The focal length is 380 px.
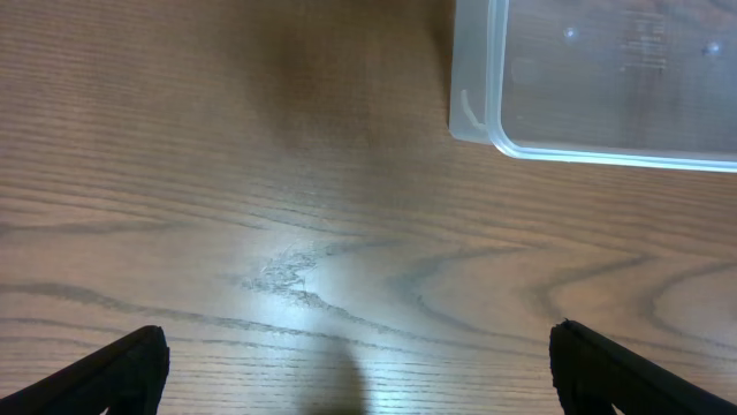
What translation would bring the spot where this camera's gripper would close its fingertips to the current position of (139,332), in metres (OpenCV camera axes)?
(-0.053, -0.005, -0.010)

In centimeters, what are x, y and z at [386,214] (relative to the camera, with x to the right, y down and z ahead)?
(1.1, 0.5, 27.4)

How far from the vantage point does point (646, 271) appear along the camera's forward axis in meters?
0.31

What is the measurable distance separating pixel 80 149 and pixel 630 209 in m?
0.41

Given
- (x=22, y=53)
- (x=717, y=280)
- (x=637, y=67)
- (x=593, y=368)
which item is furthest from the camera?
(x=717, y=280)

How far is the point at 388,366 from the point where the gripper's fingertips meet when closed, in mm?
217

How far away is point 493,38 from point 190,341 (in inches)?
10.89

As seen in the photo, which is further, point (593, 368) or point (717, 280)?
point (717, 280)

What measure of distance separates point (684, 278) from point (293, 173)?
1.099ft

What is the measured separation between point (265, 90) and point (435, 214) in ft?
0.49

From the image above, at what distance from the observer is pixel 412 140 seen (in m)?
0.27

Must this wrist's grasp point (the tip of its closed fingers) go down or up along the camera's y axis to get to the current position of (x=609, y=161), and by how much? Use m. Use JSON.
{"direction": "up", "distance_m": 0.057}

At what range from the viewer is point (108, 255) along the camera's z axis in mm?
255

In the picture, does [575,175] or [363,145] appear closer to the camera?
[363,145]

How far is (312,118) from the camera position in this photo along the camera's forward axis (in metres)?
0.26

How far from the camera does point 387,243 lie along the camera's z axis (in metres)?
0.28

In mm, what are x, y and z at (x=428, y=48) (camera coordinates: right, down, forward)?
(40, -111, 260)

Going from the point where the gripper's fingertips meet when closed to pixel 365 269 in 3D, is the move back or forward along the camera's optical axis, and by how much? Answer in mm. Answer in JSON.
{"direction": "forward", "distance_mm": 183}

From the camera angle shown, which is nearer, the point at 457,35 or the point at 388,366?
the point at 457,35

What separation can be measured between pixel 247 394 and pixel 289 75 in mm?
236

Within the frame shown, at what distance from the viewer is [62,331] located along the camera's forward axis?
0.26 metres

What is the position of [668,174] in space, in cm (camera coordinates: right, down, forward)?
(23.9, -2.7, 29.7)

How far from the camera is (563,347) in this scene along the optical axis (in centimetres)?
9.0

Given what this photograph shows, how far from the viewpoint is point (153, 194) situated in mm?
252

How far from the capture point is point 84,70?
236mm

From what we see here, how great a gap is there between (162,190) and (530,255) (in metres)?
0.27

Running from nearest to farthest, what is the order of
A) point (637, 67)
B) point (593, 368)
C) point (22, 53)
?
point (593, 368) → point (22, 53) → point (637, 67)
